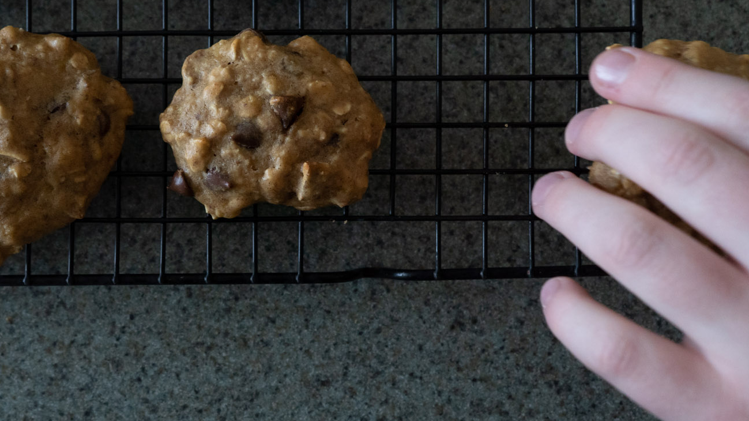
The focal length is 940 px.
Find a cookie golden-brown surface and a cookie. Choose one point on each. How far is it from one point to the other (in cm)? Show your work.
Cookie golden-brown surface: pixel (269, 127), depth ~ 25.1 cm
Cookie: pixel (11, 142), depth ~ 25.2 cm
Gap across the image ~ 6.9 cm
Depth gap = 25.2 - 25.1 = 0.1 cm
Distance = sqrt(gap across the image**2 + depth gap**2) = sqrt(6.9**2 + 0.1**2) = 6.9 cm
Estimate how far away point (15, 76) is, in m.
0.256
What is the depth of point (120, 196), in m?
0.289
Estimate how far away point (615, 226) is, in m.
0.215
